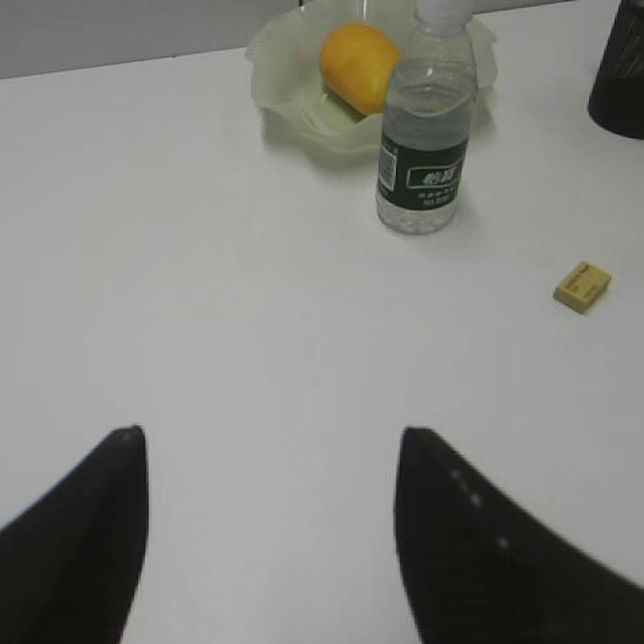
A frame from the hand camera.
Please compare the smooth yellow-orange mango at <357, 57> and the bottle at <430, 110> and say which is nearer to the camera.
A) the smooth yellow-orange mango B) the bottle
B)
